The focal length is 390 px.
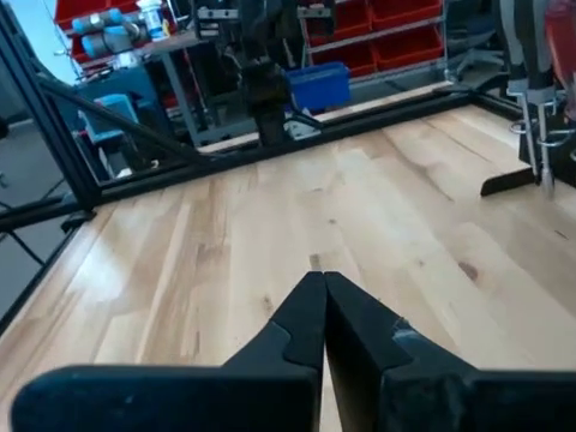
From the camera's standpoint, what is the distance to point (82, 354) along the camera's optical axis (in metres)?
0.375

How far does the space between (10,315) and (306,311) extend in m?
0.531

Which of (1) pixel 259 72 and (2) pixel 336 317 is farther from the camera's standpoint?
(1) pixel 259 72

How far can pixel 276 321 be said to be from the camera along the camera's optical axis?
2.90 inches

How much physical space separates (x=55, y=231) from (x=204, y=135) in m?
1.992

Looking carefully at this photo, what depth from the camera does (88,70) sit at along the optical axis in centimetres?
245.2

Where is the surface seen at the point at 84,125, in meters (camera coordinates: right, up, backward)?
(-1.296, 0.577, -2.450)

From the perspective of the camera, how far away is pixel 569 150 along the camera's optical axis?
1.123 feet

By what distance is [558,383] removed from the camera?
0.113 ft

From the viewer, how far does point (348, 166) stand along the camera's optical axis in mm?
596

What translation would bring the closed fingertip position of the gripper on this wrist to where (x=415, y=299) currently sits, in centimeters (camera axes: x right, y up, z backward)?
(9.9, -5.3, -22.2)

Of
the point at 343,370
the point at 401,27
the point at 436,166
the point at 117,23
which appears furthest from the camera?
the point at 401,27

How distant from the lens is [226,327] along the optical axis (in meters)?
0.359

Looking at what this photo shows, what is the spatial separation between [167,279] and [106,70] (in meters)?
2.348

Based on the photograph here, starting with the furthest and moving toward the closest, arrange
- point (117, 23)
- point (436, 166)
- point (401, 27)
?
point (401, 27) → point (117, 23) → point (436, 166)

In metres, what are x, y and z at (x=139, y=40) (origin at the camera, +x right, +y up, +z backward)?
(-0.925, 1.097, -2.403)

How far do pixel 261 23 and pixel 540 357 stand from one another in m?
0.431

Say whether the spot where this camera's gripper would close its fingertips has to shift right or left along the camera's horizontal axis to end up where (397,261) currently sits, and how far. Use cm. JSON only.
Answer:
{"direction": "right", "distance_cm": 9.8}

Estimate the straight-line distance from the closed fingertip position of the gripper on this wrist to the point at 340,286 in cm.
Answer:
1.6

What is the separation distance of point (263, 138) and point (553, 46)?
0.503m

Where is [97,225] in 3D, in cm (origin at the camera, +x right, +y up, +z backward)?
(-31.8, -1.5, -64.3)

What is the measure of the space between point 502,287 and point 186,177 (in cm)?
55.2

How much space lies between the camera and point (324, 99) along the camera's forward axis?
2.588 metres

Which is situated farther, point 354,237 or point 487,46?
point 487,46

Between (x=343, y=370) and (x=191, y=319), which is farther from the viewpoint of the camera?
(x=191, y=319)

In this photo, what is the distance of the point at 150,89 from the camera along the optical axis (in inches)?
94.48

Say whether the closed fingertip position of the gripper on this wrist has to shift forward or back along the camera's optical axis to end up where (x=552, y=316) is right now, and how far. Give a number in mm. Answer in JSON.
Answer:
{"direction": "forward", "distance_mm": 175}
